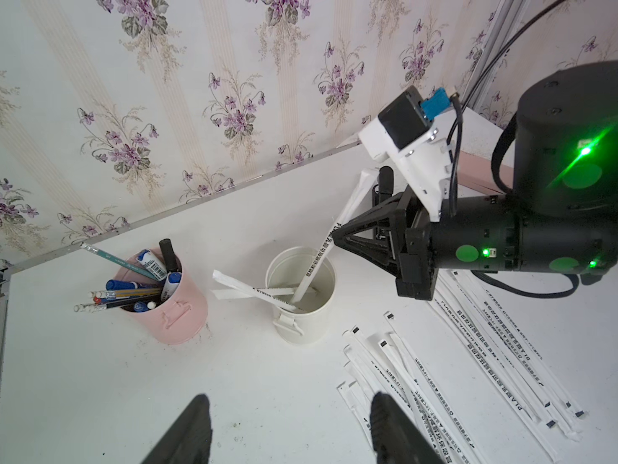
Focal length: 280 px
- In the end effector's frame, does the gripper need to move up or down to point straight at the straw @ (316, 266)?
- The gripper should go down.
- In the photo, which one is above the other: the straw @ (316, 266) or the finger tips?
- The straw @ (316, 266) appears above the finger tips in the photo.
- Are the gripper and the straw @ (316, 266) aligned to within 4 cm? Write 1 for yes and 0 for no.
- 0
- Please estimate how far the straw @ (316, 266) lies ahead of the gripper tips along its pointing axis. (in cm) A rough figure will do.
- Something like 25 cm.
